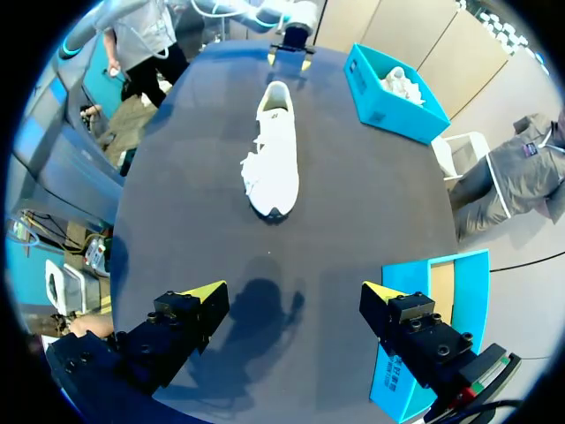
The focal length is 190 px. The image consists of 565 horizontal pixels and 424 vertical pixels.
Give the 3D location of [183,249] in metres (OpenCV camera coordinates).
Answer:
(-0.222, 0.064, 0.318)

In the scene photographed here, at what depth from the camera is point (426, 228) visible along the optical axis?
1.382 ft

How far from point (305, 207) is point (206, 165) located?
24.0cm

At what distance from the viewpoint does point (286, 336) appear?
12.02 inches

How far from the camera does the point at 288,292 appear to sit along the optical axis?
0.330m

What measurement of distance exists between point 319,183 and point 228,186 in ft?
0.641

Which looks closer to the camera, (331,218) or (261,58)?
(331,218)

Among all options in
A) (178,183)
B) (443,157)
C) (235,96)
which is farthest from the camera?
(443,157)

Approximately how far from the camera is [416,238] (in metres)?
0.406

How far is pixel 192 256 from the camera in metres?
0.318

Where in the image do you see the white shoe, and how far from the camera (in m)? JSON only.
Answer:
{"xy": [274, 159], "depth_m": 0.316}

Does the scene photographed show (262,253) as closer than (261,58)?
Yes

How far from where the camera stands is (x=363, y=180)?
423mm

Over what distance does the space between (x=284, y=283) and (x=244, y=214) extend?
6.05 inches

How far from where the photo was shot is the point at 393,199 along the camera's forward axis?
0.425 meters

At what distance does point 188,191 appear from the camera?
1.150ft

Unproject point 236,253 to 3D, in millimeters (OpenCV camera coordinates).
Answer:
(-111, 69, 335)

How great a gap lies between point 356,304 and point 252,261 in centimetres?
22.8
